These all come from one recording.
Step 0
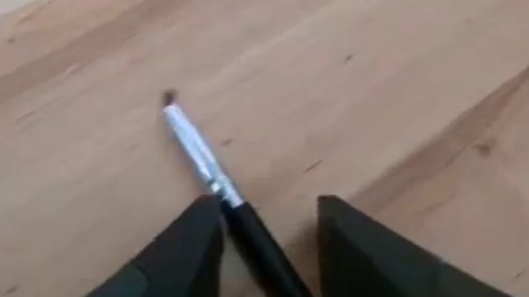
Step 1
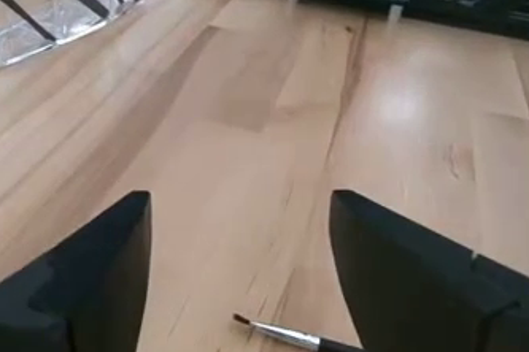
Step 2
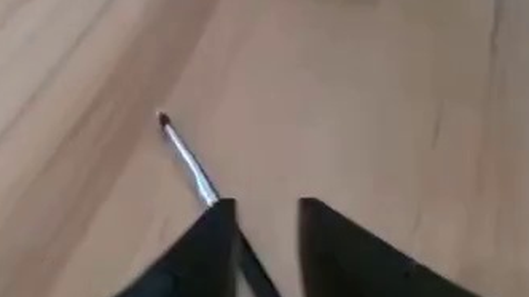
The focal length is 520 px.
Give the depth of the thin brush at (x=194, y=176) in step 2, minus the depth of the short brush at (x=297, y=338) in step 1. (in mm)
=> -50mm
